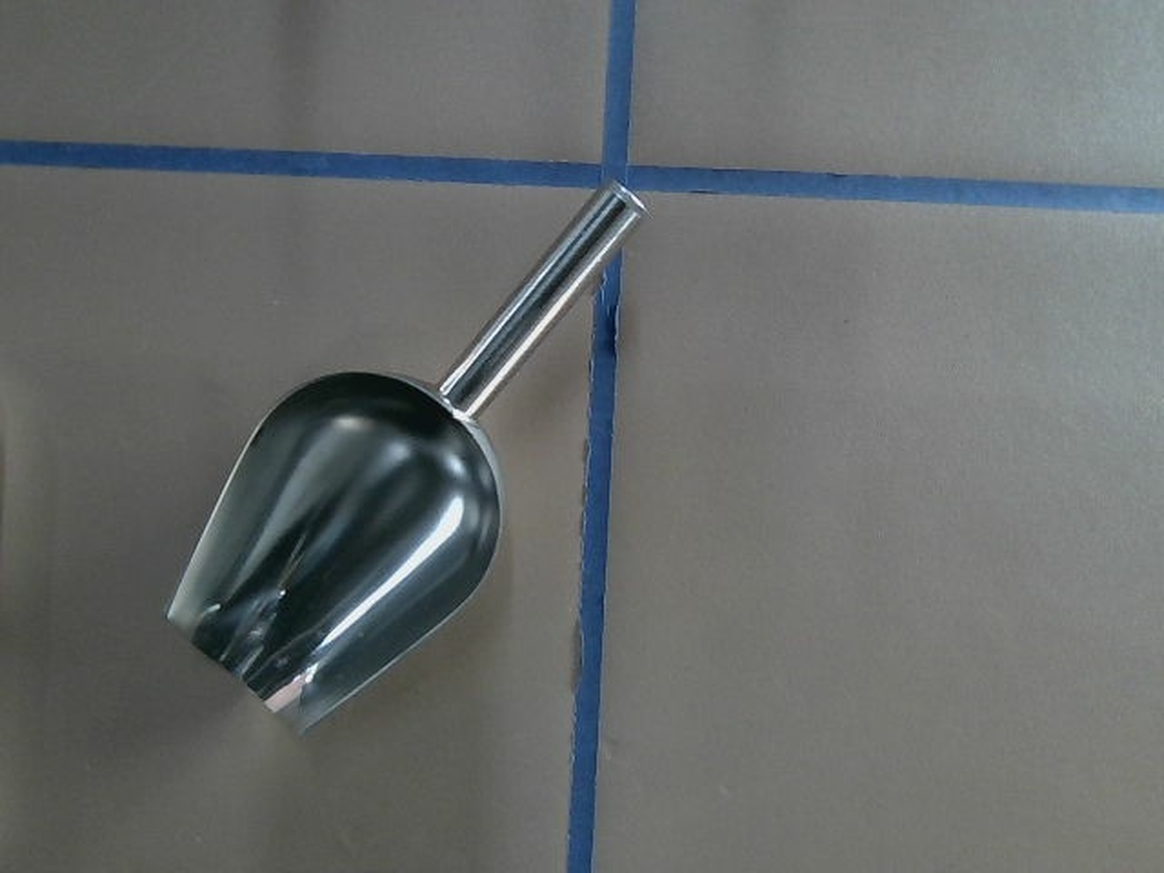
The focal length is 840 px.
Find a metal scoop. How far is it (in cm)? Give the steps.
Location: (353, 528)
Edge pixels: (231, 670), (628, 191)
Size in pixels = √((628 - 231)² + (670 - 191)²) = 622 px
Physical size ≈ 23.0 cm
Distance = focal length × physical size / size in pixels = 840 × 23.0 / 622 = 31.1 cm
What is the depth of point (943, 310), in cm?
34.3
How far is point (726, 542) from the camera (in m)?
0.344
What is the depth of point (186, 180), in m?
0.346
